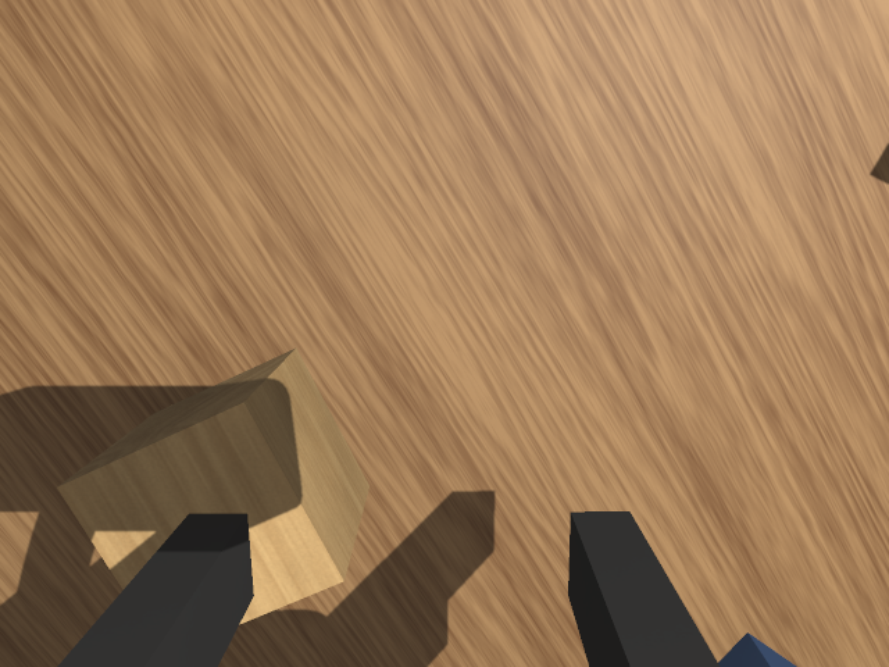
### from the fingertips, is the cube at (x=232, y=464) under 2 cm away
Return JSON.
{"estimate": false}

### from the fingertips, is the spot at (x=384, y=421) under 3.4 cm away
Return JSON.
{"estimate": false}

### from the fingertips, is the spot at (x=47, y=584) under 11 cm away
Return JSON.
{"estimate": false}

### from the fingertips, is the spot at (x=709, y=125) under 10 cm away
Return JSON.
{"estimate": false}

